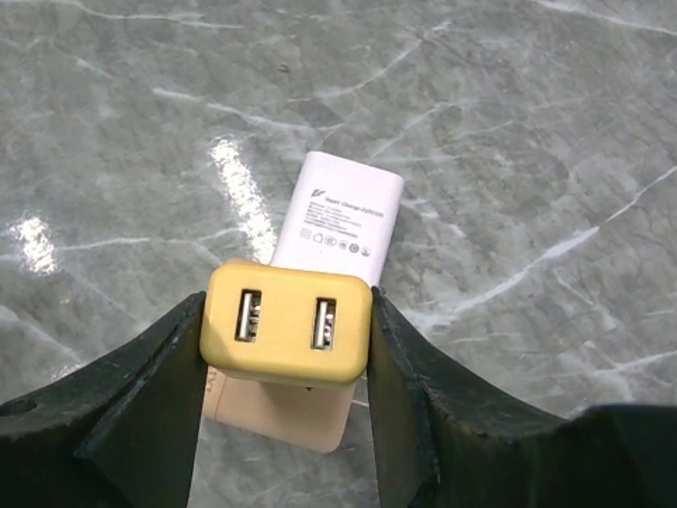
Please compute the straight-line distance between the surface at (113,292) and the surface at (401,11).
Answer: 0.207 m
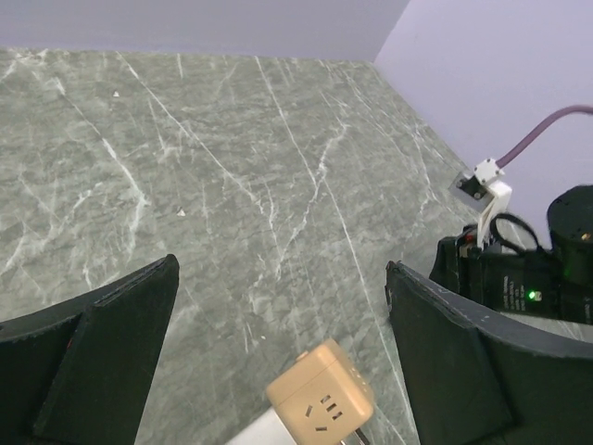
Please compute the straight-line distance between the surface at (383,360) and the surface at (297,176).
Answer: 0.260 m
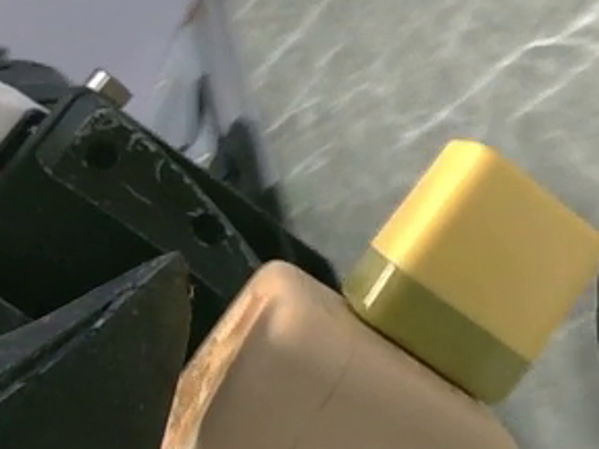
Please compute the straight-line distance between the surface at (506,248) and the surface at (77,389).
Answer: 0.091 m
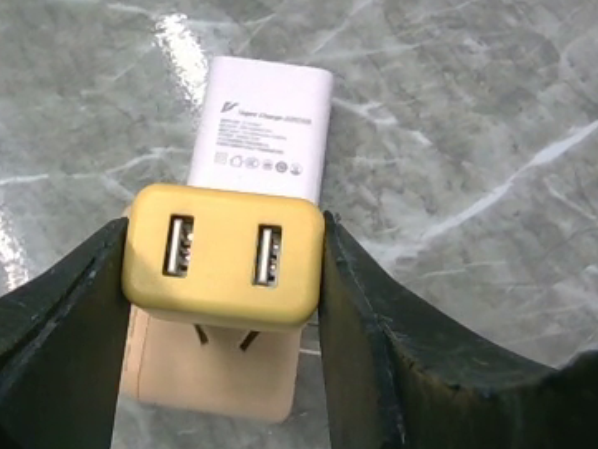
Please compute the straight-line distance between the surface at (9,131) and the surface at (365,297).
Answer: 0.200 m
